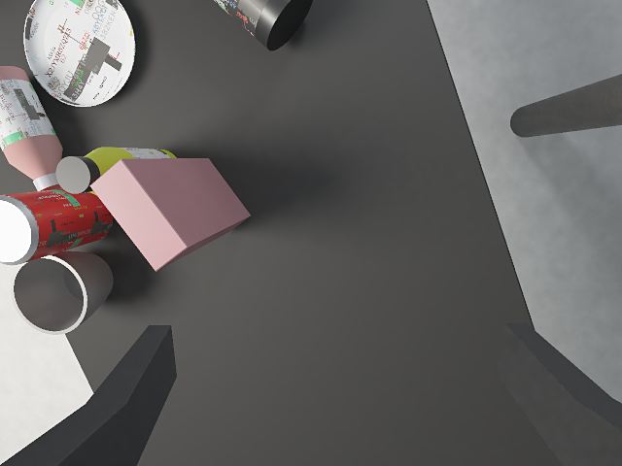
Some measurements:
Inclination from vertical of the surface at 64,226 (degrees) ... 0°
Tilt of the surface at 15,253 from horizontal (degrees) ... 0°
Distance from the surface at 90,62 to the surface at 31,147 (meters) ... 0.114 m
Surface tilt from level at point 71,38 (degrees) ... 0°
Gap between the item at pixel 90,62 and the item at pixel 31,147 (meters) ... 0.007 m
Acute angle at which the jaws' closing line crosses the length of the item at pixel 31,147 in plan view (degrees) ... 67°
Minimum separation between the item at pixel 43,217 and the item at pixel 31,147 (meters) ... 0.006 m
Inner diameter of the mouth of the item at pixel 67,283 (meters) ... 0.083 m
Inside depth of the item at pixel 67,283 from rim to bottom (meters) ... 0.062 m
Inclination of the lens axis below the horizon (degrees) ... 77°
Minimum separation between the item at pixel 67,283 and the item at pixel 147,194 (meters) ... 0.138 m
